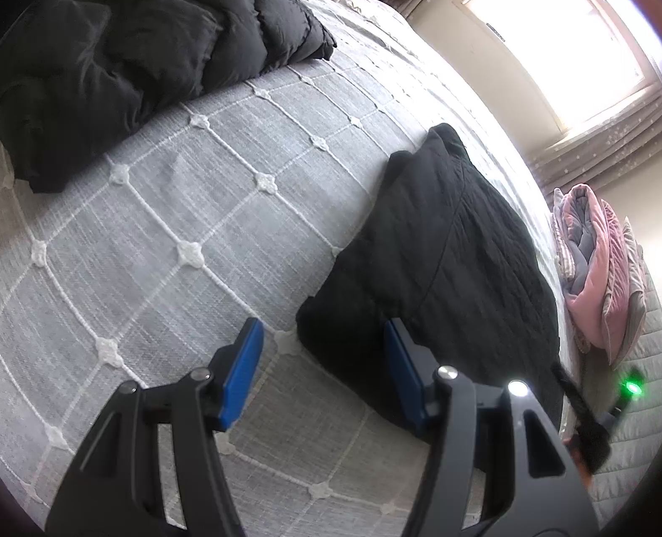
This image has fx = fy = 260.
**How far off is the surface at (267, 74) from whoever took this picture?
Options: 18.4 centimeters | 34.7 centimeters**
18.4 centimeters

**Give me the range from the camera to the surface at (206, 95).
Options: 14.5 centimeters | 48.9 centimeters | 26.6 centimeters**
14.5 centimeters

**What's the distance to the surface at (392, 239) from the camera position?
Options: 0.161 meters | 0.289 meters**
0.161 meters

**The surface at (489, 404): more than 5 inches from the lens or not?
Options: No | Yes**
No

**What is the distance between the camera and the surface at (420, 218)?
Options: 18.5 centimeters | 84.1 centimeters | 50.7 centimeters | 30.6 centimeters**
18.5 centimeters

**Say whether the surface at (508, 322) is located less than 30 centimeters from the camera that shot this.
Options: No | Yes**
Yes

